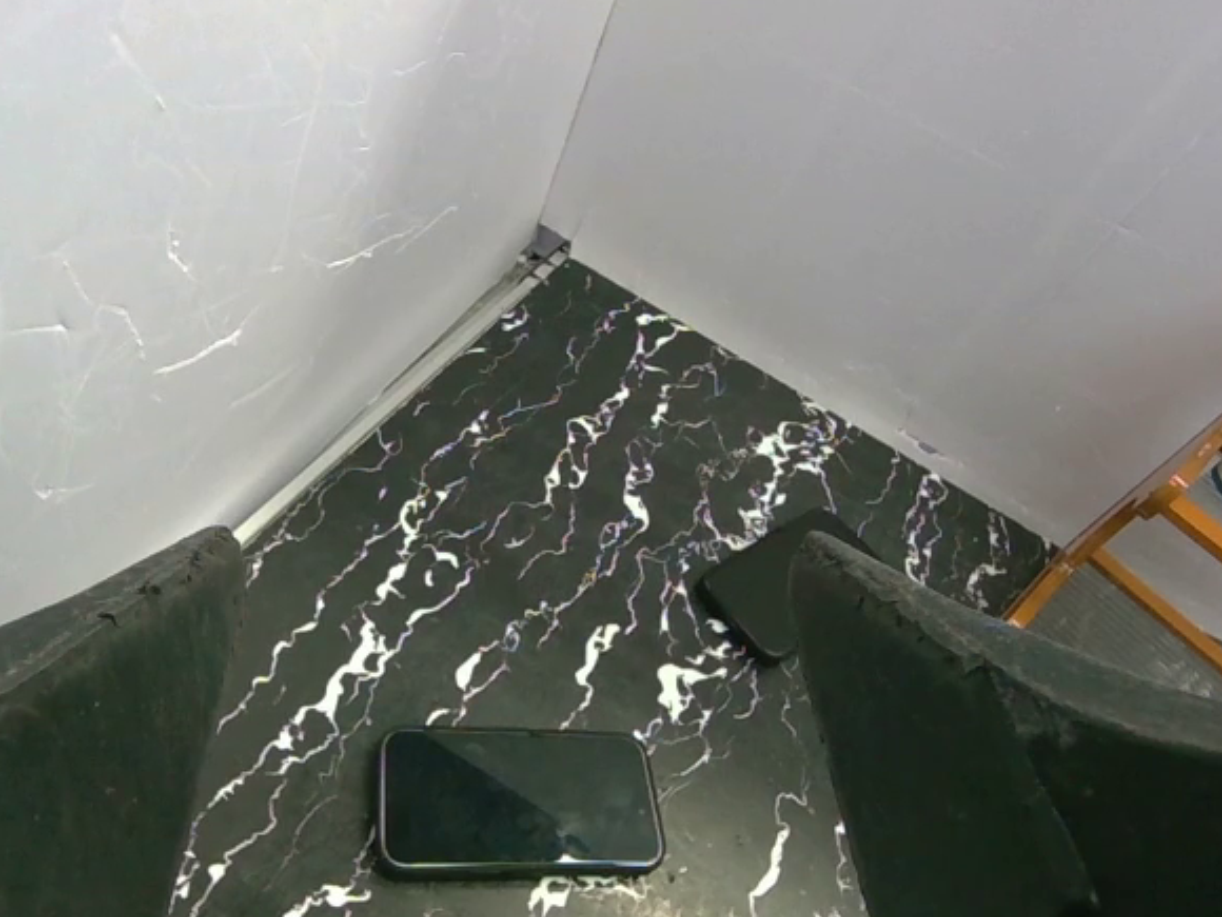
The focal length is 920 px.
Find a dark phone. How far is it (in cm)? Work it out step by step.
Pixel: (517, 800)
Opposite edges: (373, 803), (658, 803)
Apparent size = 658 − 373 = 285 px
Physical size ≈ 15.1 cm
Depth = focal length × physical size ÷ apparent size = 920 × 15.1 ÷ 285 = 48.7 cm
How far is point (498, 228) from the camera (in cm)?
75.5
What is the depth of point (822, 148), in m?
0.709
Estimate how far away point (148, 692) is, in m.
0.114
